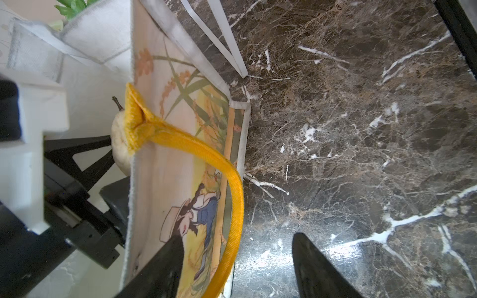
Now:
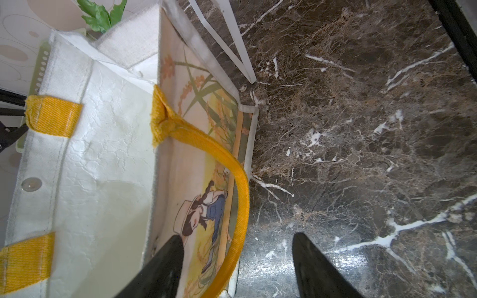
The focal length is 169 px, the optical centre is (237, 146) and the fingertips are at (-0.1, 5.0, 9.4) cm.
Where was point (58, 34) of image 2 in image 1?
[17, 23]
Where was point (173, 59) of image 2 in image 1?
[151, 53]
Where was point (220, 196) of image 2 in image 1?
[212, 198]
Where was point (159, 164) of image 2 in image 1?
[137, 174]
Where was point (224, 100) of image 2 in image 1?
[214, 97]
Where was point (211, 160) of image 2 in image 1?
[200, 162]
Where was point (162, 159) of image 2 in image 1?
[141, 168]
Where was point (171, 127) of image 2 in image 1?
[150, 131]
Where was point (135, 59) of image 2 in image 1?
[109, 52]
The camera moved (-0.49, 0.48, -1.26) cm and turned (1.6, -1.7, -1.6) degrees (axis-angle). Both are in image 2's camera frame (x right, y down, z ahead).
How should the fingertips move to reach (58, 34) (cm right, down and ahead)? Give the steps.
Match in image 1: (17, 23)
Lens distortion: small
Without the rotation = (17, 23) rotated by (-1.6, 1.7, 1.6) degrees = (37, 29)
Parallax in x = 37 - 58 = -21 px
Pixels from centre = 37 - 237 = -200 px
Depth = (focal length * move right - pixels from centre * move ahead) / parallax = (169 * (-0.49) - (-200) * (-1.26)) / (-21) = (-82.81 - 252) / (-21) = -334.81 / (-21) = 15.9 cm
Right of the camera ≈ -17.0 cm
Down from the camera ≈ -9.9 cm
Offset = (right, down, depth) - fingertips = (-17.0, -9.9, 15.9) - (-0.1, 5.0, 9.4) = (-16.9, -14.9, 6.5) cm
If I closed now, would that point be between the fingertips? no
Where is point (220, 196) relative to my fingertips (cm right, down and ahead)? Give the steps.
Match in image 1: (212, 198)
Lens distortion: small
Without the rotation = (212, 198) rotated by (-1.6, 1.7, 1.6) degrees = (215, 202)
Parallax in y = 202 - 196 = 6 px, too small to triangulate
Depth ≈ 23.4 cm
Right of the camera ≈ -2.3 cm
Down from the camera ≈ 6.5 cm
Offset = (right, down, depth) - fingertips = (-2.3, 6.5, 23.4) - (-0.1, 5.0, 9.4) = (-2.2, 1.5, 14.0) cm
If I closed now, would that point be between the fingertips? no
